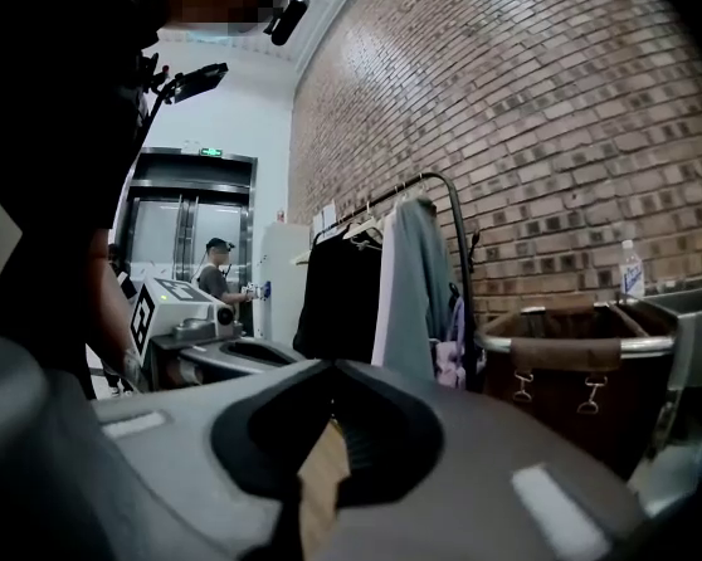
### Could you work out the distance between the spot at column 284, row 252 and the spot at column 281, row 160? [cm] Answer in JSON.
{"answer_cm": 199.7}

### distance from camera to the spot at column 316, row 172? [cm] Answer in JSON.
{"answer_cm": 186.2}

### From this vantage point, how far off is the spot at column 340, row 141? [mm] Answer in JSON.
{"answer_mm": 1440}

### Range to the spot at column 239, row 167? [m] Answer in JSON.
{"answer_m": 2.437}

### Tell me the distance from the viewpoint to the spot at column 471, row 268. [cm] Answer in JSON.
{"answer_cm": 49.0}

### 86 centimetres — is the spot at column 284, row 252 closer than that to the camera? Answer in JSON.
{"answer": false}

